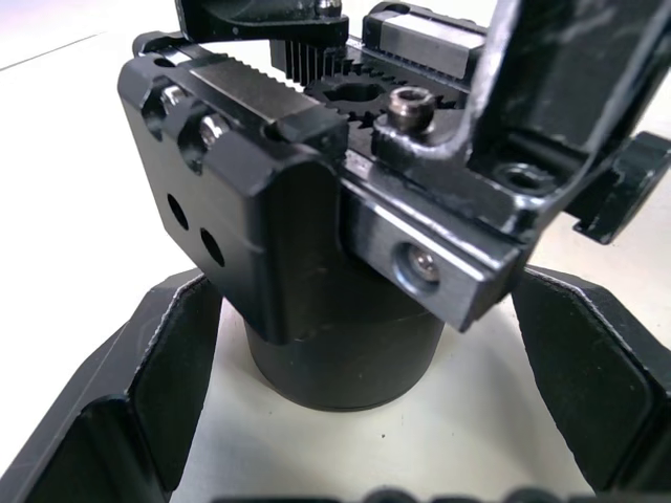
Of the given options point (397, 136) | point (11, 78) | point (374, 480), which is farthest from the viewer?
point (11, 78)

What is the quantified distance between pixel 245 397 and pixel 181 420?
0.028 meters

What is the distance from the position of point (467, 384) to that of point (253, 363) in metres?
0.053

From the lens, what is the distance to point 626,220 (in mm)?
63

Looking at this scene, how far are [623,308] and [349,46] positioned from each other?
0.068 m

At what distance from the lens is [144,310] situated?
0.226 ft

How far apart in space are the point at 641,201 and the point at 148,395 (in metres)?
0.079

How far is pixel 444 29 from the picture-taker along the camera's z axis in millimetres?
74

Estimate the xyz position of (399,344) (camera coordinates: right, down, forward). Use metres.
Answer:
(0.013, 0.019, 0.083)

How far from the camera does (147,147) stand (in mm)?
71

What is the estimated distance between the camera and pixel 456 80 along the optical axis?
7.2 centimetres

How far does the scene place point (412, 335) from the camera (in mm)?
84

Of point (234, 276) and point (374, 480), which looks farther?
point (374, 480)

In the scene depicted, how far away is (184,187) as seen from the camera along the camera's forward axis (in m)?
0.064

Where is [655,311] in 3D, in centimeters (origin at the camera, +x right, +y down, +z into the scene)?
(8.6, 1.7, 11.0)

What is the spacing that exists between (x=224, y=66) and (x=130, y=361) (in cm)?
4.8

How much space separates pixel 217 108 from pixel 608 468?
0.271 feet

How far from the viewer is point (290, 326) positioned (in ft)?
0.217

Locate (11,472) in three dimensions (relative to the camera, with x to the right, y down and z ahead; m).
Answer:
(-0.041, 0.028, 0.051)

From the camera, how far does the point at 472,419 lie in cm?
9.4

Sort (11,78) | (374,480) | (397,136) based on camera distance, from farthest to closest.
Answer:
(11,78)
(374,480)
(397,136)

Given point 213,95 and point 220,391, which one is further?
point 220,391

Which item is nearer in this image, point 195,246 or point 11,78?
point 195,246
